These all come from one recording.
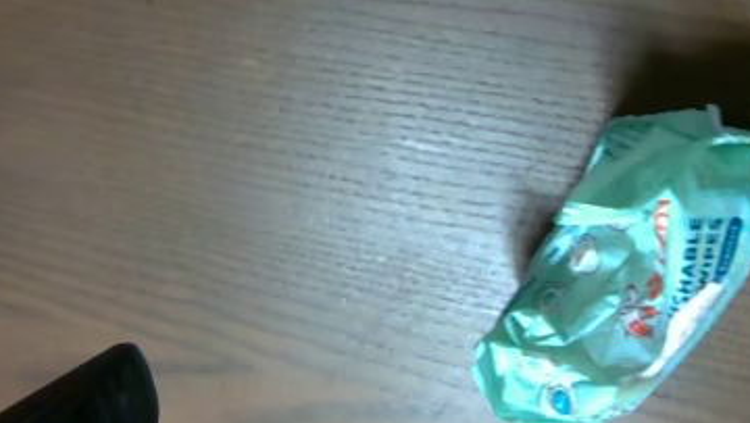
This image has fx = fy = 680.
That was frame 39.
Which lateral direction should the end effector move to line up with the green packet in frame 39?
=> Right
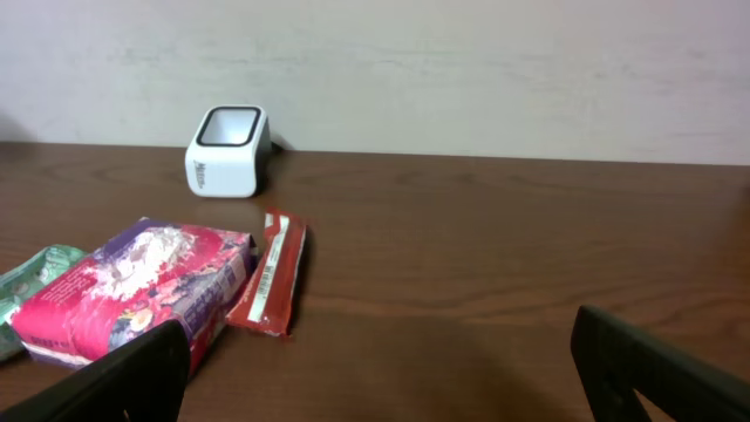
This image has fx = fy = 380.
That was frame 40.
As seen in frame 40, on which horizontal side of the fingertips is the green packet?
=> Left
